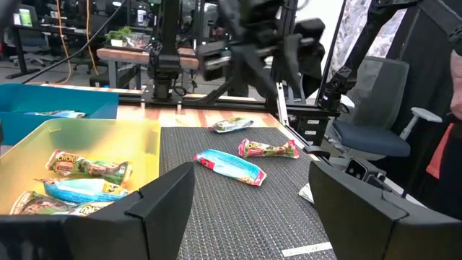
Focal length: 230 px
<question>Can you see the blue bar? Yes or no?</question>
<answer>Yes.</answer>
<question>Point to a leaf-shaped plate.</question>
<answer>I don't see the leaf-shaped plate anywhere in the frame.</answer>
